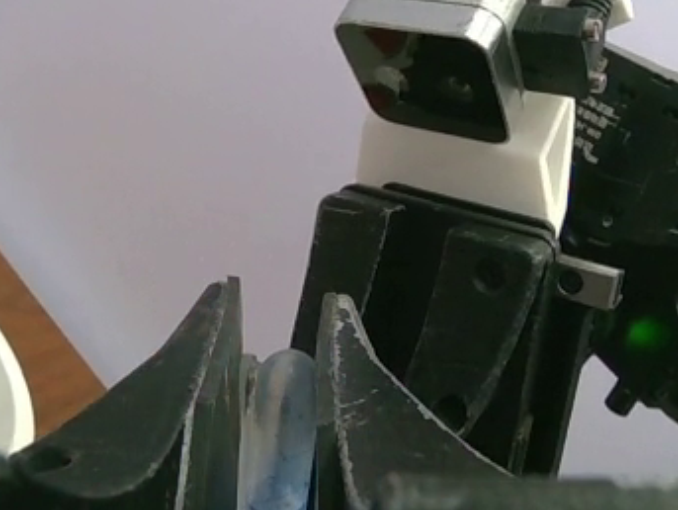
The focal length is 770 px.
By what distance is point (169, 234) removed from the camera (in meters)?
0.835

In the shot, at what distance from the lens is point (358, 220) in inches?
7.58

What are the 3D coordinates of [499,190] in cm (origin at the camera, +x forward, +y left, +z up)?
(19.5, -4.0, 1.6)

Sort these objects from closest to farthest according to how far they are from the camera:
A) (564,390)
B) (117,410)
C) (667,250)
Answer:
(117,410) → (564,390) → (667,250)

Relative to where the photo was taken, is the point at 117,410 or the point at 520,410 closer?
the point at 117,410

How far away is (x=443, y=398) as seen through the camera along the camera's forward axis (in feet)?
0.584

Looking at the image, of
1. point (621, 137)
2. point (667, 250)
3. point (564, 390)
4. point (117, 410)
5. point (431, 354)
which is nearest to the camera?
point (117, 410)

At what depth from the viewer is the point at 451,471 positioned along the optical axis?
2.96 inches

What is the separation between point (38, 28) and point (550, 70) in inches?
32.17

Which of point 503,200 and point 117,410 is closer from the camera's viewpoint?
point 117,410

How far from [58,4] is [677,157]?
793 mm

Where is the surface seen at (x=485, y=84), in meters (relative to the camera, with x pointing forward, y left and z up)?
(0.175, -0.034, 0.039)

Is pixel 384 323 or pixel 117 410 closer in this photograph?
pixel 117 410

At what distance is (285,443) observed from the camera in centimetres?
13.6

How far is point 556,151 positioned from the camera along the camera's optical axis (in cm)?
19.3

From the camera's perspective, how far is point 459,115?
19.0 centimetres

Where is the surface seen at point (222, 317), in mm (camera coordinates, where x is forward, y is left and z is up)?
(129, 19, -10)

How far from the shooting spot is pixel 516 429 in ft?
0.625

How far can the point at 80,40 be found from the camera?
0.851m

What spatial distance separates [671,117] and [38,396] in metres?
0.592

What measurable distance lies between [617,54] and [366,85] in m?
0.088

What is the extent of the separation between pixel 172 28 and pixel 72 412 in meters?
0.416

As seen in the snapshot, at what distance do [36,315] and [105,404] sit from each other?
2.370 feet
